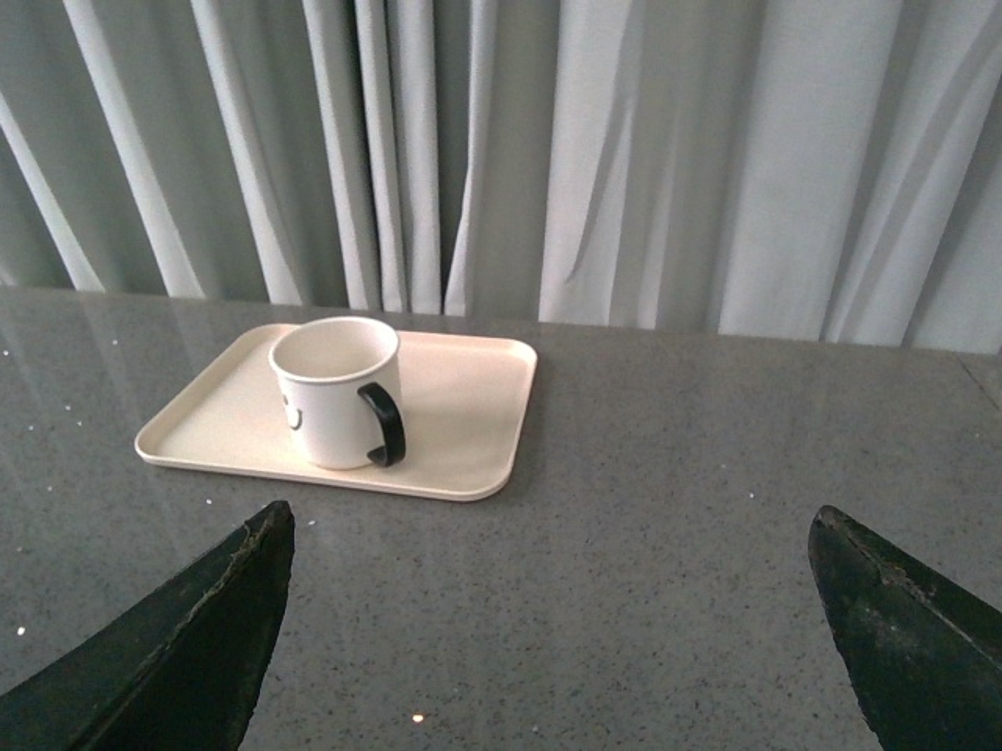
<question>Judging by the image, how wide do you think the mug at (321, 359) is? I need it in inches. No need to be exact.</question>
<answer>3 in</answer>
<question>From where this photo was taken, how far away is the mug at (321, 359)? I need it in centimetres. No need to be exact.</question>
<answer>51 cm</answer>
